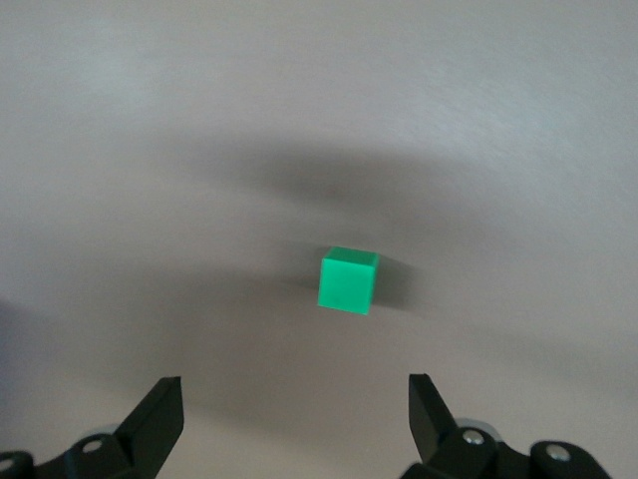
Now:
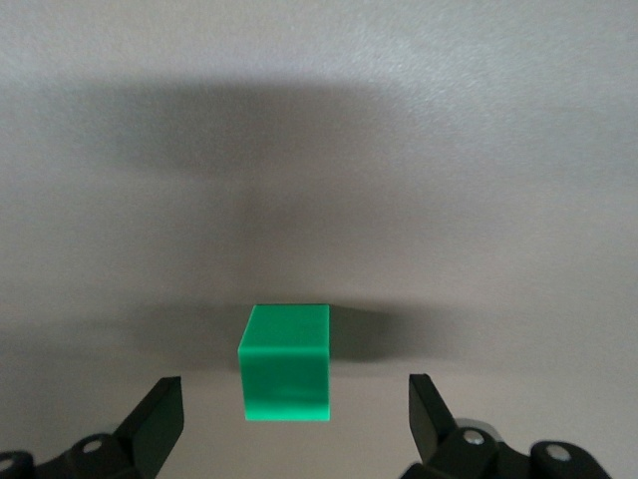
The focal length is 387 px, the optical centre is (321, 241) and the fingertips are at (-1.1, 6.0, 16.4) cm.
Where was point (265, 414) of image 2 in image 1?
[329, 303]
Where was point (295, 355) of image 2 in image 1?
[353, 269]
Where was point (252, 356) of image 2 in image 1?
[330, 263]
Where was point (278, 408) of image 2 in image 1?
[337, 300]
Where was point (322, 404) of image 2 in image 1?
[363, 303]
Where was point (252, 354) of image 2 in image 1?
[330, 262]
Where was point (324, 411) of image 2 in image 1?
[364, 308]
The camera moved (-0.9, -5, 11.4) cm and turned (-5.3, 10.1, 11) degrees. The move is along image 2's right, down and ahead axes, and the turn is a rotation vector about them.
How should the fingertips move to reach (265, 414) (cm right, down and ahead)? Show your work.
Same point in image 1: (329, 303)
Lens distortion: small
Without the rotation = (329, 303) rotated by (5.3, -10.1, -11) degrees = (269, 271)
Parallax in y = 271 − 414 = -143 px
Pixels from centre = 271 − 241 = 30 px
Depth = (focal length × move down − pixels from centre × move ahead) / parallax = (387 × (-5) − 30 × 11.4) / (-143) = (-1935 − 342) / (-143) = -2277 / (-143) = 15.9 cm
Right of the camera = (x − centre x) × depth / focal length = (265 − 321) × 15.9 / 387 = -2.3 cm
Down from the camera = (y − centre y) × depth / focal length = (414 − 241) × 15.9 / 387 = 7.1 cm
From the fingertips = (right, down, depth) − fingertips = (-2.3, 7.1, 15.9) − (-1.1, 6.0, 16.4) = (-1.2, 1.1, -0.5) cm
If I closed now, would that point be between the fingertips? maybe
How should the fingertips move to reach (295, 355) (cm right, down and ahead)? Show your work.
Same point in image 1: (353, 269)
Lens distortion: small
Without the rotation = (353, 269) rotated by (5.3, -10.1, -11) degrees = (286, 233)
Parallax in y = 233 − 355 = -122 px
Pixels from centre = 233 − 241 = -8 px
Depth = (focal length × move down − pixels from centre × move ahead) / parallax = (387 × (-5) − (-8) × 11.4) / (-122) = (-1935 − (-91.2)) / (-122) = -1843.8 / (-122) = 15.1 cm
Right of the camera = (x − centre x) × depth / focal length = (295 − 321) × 15.1 / 387 = -1.0 cm
Down from the camera = (y − centre y) × depth / focal length = (355 − 241) × 15.1 / 387 = 4.4 cm
From the fingertips = (right, down, depth) − fingertips = (-1.0, 4.4, 15.1) − (-1.1, 6.0, 16.4) = (0.1, -1.6, -1.3) cm
If I closed now, would that point be between the fingertips? maybe
